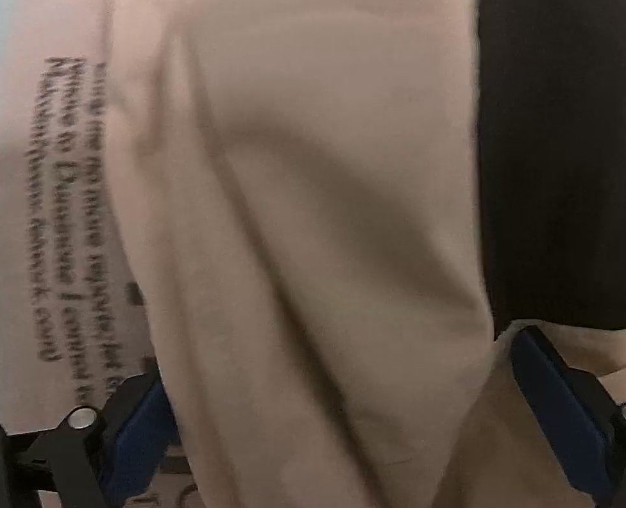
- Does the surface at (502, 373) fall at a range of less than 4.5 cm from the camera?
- No
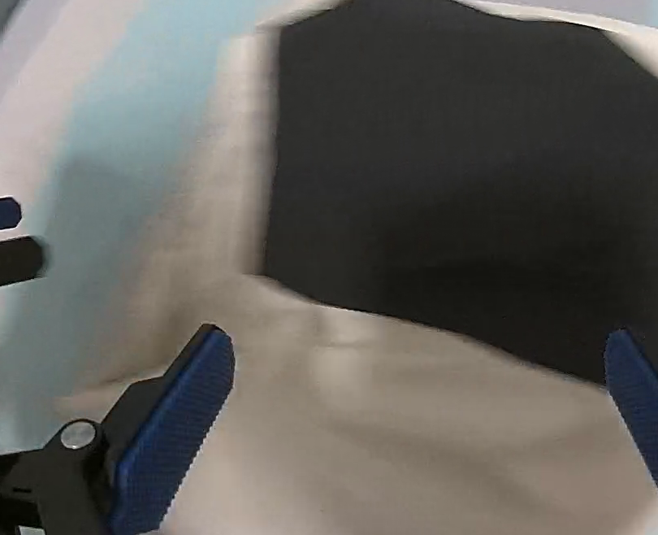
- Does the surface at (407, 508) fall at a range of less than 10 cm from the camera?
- No
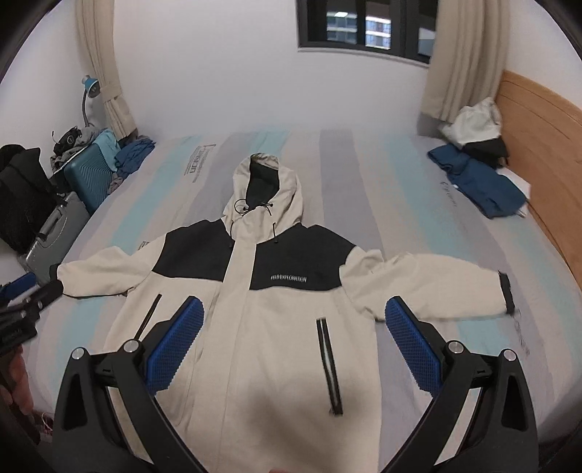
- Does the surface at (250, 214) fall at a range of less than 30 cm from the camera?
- No
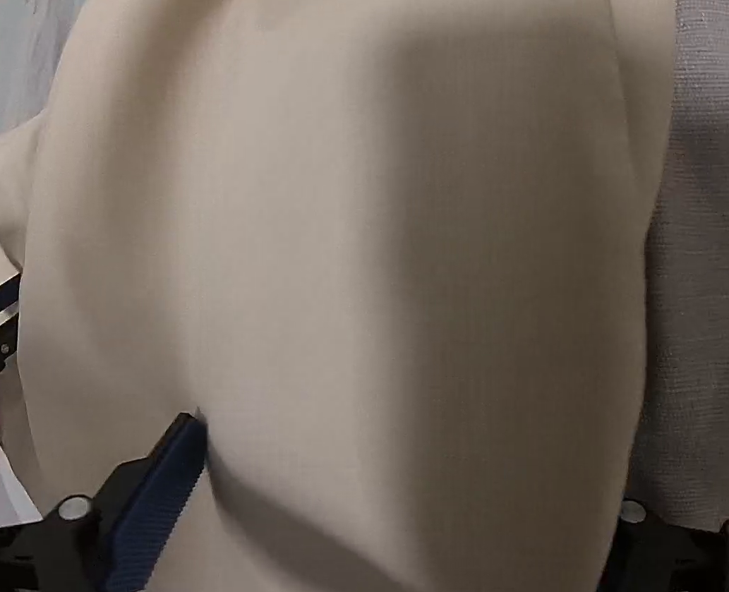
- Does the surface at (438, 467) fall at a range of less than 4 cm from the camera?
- No
